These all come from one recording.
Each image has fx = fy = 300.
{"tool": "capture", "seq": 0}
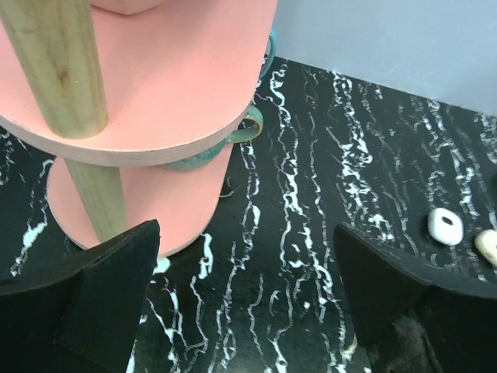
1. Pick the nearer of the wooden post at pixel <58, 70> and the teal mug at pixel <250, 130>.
wooden post
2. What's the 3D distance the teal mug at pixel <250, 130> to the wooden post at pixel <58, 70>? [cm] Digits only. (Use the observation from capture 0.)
24.9
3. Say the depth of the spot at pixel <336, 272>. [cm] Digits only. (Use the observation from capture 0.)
37.1
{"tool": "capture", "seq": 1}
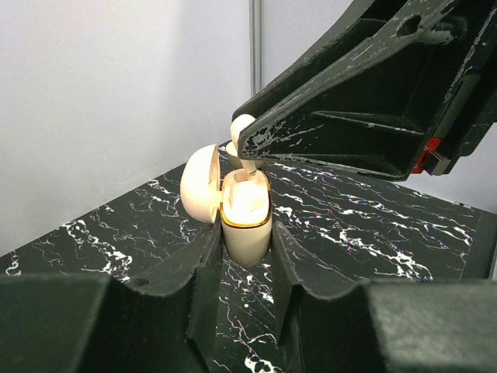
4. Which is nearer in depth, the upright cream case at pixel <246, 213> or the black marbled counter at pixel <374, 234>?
upright cream case
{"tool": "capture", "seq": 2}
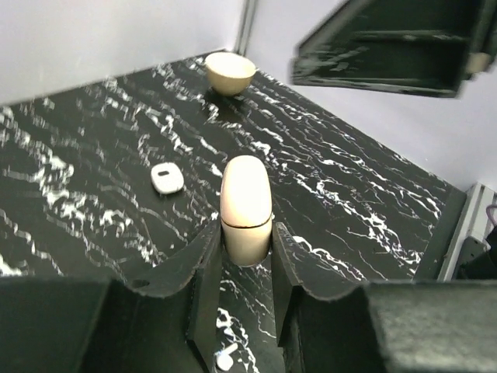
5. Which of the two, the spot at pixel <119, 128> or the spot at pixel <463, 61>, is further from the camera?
spot at pixel <119, 128>
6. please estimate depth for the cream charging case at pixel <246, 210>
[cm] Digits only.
12.5
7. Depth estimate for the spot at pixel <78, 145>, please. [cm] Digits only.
50.4
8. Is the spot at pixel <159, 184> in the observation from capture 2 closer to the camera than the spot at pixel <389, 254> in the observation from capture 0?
no
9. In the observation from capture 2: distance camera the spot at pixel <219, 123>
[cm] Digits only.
63.2
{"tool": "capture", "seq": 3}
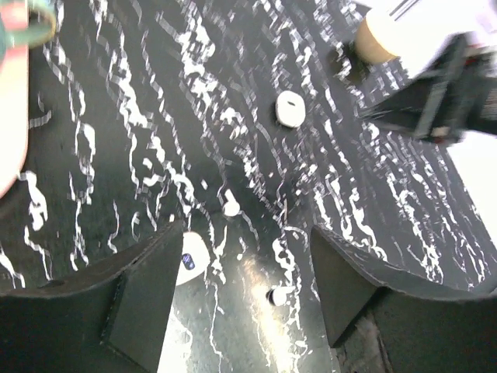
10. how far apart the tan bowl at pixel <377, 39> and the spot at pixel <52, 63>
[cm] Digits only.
56.7
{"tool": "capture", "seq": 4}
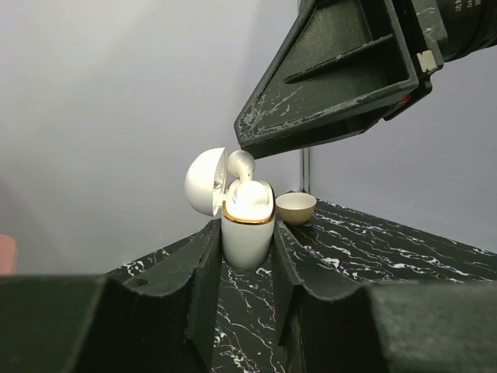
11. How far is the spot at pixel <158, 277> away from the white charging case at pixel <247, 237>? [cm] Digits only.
4.8
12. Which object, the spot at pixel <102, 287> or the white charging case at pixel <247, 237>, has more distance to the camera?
white charging case at pixel <247, 237>
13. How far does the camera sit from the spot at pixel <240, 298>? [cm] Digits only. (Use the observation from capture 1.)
49.9
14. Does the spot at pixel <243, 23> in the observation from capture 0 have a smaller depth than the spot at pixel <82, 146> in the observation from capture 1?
yes
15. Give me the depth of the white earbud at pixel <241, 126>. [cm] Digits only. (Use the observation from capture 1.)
14.1
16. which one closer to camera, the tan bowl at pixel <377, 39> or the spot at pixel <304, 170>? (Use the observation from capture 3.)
spot at pixel <304, 170>
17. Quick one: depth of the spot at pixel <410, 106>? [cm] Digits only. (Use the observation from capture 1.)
13.2
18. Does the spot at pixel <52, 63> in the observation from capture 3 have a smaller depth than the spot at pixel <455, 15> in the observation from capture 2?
no
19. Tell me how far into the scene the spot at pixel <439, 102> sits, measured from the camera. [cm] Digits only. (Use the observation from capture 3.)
29.6
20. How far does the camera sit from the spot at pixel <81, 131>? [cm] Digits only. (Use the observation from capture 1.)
62.4
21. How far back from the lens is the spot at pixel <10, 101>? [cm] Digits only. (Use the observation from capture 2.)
53.5
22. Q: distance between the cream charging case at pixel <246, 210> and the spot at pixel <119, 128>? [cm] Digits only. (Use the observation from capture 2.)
50.4
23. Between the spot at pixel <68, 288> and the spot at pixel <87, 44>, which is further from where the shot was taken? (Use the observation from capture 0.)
spot at pixel <87, 44>
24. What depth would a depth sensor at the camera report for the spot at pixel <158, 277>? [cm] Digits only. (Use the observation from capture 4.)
7.8
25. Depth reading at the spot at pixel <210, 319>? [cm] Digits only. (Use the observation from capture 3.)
31.4
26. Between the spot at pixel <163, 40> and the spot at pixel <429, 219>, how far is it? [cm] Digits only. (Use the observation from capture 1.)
71.8
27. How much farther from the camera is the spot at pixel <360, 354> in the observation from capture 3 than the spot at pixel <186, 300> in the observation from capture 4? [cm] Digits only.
2.1
